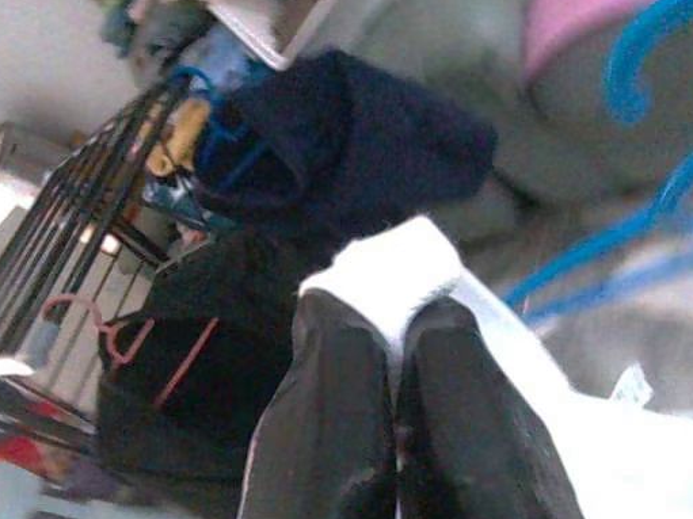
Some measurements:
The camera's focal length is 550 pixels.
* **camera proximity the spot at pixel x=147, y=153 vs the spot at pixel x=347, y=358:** The spot at pixel x=347, y=358.
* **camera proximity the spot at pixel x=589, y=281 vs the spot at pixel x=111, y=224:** The spot at pixel x=111, y=224.
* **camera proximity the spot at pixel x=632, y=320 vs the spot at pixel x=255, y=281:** The spot at pixel x=255, y=281.
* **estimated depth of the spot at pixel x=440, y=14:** 0.90 m.
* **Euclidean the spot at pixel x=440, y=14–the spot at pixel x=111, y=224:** 0.61 m.
